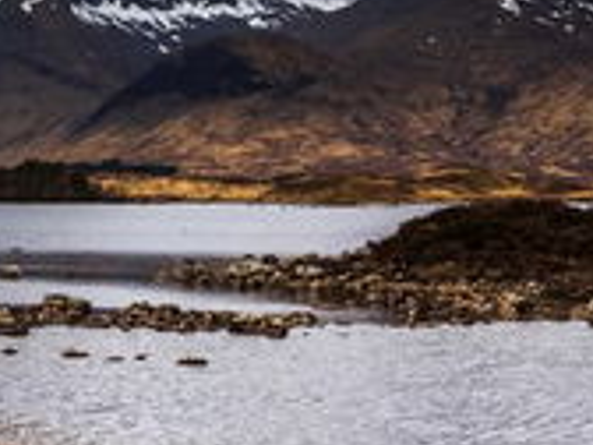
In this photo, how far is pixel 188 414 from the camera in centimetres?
4754

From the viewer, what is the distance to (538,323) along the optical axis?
84.8 metres

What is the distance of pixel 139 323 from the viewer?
257 ft

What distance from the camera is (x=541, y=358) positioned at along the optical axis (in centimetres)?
6745

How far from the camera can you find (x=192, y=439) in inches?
1680

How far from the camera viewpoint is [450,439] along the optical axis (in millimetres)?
44743

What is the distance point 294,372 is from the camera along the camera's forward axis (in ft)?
197

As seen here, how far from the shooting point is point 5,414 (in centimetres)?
4541

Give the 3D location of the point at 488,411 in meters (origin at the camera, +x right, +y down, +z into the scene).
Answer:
(5.61, 5.78, 50.99)

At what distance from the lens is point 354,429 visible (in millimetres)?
46189

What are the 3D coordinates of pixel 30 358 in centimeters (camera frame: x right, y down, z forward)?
(-1021, 529, 6136)

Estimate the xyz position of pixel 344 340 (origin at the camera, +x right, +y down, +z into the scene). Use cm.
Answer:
(196, 531, 7342)

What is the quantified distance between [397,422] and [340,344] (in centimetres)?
2362
